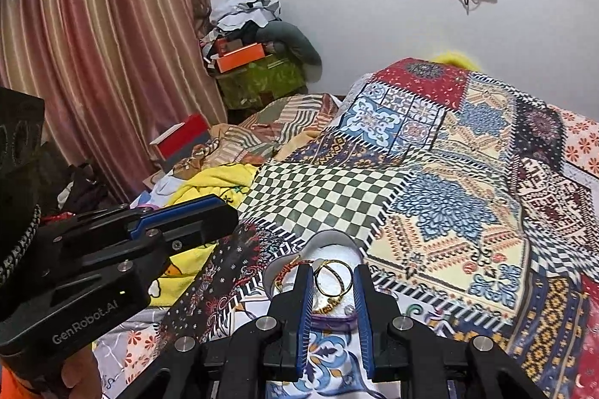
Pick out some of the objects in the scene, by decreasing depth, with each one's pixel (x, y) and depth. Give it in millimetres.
- orange box: [243, 56], 1292 mm
- red box: [171, 141], 1041 mm

